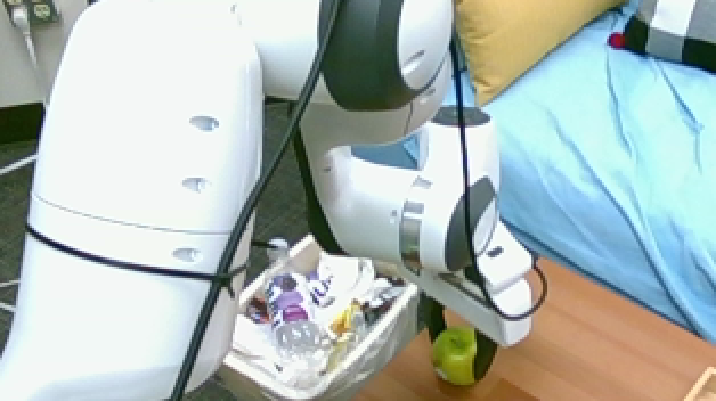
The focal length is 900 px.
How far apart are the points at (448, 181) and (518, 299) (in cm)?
18.1
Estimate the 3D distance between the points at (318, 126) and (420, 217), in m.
0.158
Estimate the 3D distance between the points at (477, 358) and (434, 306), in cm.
8.6
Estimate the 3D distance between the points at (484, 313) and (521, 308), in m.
0.045
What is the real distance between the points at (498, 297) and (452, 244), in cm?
13.4
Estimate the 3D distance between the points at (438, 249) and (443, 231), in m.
0.020
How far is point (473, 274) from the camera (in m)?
0.971
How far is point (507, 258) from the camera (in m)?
0.974
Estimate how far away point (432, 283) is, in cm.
107.5
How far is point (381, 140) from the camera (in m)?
0.709
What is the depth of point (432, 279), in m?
1.070
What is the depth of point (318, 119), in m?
0.732
